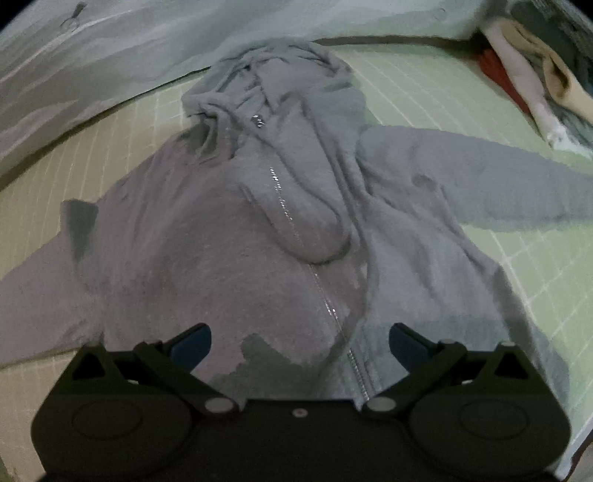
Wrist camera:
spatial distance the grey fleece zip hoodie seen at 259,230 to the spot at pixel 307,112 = 13.0 centimeters
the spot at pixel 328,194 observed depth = 22.4 centimeters
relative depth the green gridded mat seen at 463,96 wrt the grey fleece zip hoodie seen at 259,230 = 10.8 centimeters
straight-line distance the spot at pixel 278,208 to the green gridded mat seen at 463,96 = 36.9 centimeters
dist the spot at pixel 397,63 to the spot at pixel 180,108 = 35.7 centimeters
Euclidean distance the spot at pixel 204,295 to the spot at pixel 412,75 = 43.5 centimeters
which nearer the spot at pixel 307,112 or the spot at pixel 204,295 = the spot at pixel 204,295
